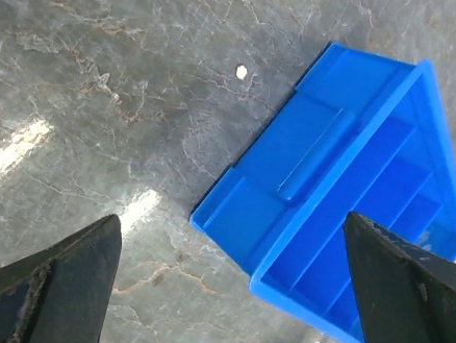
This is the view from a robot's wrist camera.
> If this photo were rotated 180 degrees, would the blue tray @ column 358, row 140 end up left of centre?
a: no b: yes
b
> If only the right half of the picture were blacked out, would the blue tray @ column 358, row 140 be mostly blacked out too?
a: no b: yes
b
